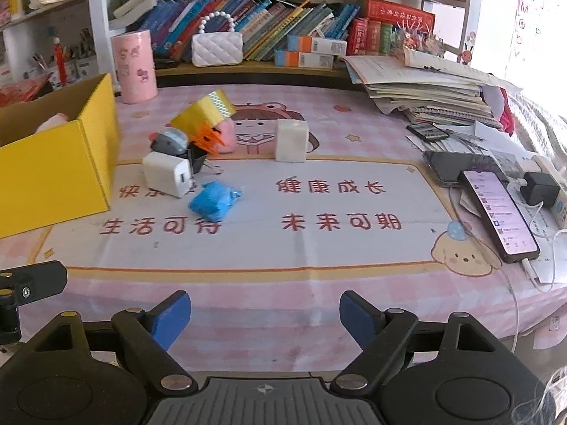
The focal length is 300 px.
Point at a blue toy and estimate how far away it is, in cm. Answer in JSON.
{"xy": [213, 203], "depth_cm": 29.7}
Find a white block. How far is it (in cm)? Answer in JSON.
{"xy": [293, 133], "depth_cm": 36.6}
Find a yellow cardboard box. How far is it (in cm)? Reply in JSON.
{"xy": [19, 179], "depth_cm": 24.7}
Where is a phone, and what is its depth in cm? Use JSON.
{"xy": [448, 165], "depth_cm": 38.3}
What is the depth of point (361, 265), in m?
0.269
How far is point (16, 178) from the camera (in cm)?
24.3
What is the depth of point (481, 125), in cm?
47.3
